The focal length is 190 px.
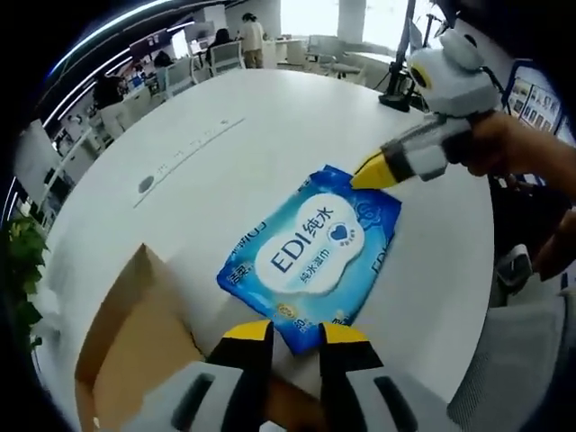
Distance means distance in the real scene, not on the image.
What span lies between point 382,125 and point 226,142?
32.8 centimetres

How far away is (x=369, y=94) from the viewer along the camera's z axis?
1.439 ft

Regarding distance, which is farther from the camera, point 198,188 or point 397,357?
point 198,188

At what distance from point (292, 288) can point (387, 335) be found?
0.115m

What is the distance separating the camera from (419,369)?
0.136 metres

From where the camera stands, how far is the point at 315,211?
180 millimetres

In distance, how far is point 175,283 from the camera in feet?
0.613

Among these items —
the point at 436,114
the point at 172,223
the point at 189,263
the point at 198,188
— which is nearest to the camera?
the point at 436,114

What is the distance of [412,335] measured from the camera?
156 mm

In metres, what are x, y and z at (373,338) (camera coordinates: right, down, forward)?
(0.077, 0.104, 0.159)

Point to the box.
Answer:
[135, 351]

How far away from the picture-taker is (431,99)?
0.111 metres

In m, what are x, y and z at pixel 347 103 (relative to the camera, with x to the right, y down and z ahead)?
(0.130, -0.333, 0.386)

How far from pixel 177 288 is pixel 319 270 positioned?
164mm

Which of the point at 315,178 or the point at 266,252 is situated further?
the point at 315,178

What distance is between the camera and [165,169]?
28.3cm

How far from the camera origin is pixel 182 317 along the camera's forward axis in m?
0.164

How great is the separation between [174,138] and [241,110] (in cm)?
17.7
